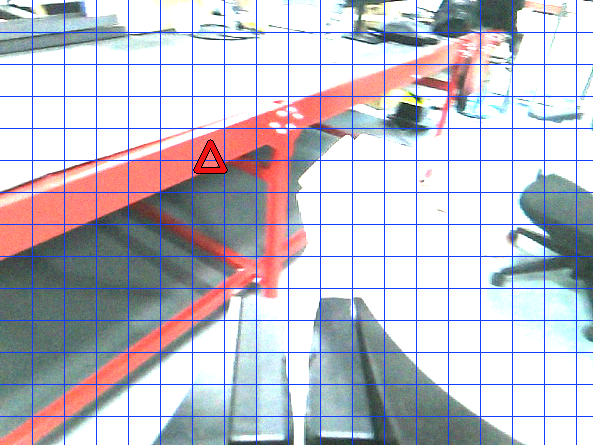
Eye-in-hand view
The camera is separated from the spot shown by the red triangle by ninety-two centimetres.
